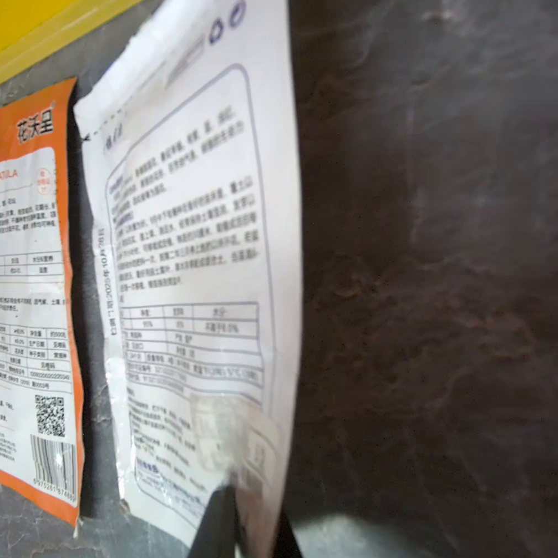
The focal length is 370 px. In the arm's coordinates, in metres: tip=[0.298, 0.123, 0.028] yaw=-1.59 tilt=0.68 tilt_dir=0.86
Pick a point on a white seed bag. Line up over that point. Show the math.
White seed bag: at (193, 249)
Where the gripper would land: (274, 480)
Offset right in the picture ≈ -0.017 m
Offset up in the picture ≈ 0.063 m
Picture right, in the arm's axes = (cos(yaw), sin(yaw)) = (cos(-1.59), sin(-1.59)) = (-0.019, -1.000)
Picture up, in the arm's axes = (-sin(yaw), cos(yaw)) = (1.000, -0.019)
Move = offset right × picture right + offset up × picture up = -0.017 × (-0.019, -1.000) + 0.063 × (1.000, -0.019) = (0.063, 0.016) m
New position = tip + move = (0.298, 0.123) + (0.063, 0.016) = (0.361, 0.139) m
Distance to move = √(0.063² + 0.016²) = 0.065 m
Already lined up (within 0.02 m)? 0.065 ≥ 0.02, so no
